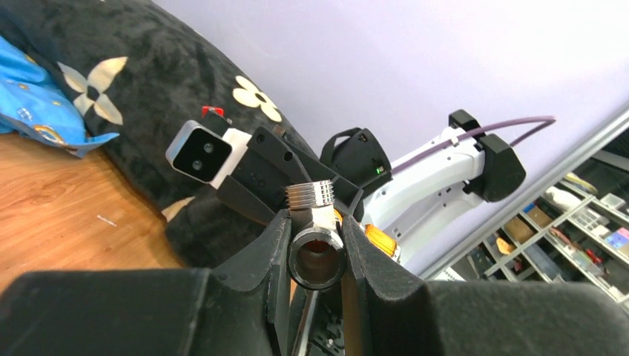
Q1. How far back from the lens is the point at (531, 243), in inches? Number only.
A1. 190.8

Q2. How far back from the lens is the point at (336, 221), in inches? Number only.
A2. 5.1

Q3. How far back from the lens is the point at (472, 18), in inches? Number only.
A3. 26.9

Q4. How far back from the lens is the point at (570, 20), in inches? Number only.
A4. 25.9

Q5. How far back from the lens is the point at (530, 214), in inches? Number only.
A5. 206.0

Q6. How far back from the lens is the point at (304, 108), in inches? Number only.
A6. 31.2

